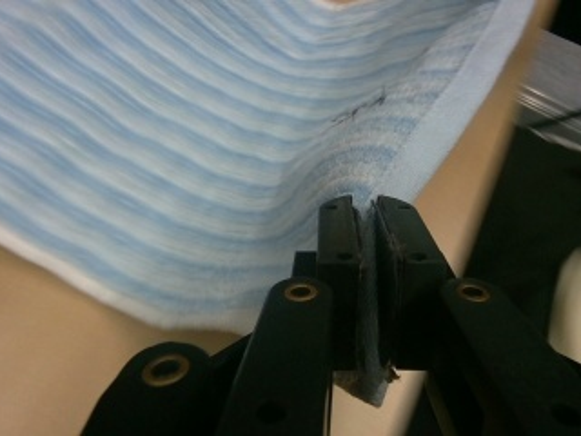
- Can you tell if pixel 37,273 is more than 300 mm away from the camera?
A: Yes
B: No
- B: No
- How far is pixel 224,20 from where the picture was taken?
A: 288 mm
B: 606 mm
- A: 288 mm
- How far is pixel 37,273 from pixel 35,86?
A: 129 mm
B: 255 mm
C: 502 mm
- A: 129 mm
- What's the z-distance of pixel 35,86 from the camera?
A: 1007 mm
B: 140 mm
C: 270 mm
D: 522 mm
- C: 270 mm
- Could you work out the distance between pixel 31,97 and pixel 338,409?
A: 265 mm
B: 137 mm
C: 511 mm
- A: 265 mm
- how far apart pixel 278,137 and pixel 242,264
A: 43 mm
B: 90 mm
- B: 90 mm
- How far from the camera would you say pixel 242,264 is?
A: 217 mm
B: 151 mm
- A: 217 mm
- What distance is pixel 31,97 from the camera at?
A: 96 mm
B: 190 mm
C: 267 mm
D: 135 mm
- C: 267 mm
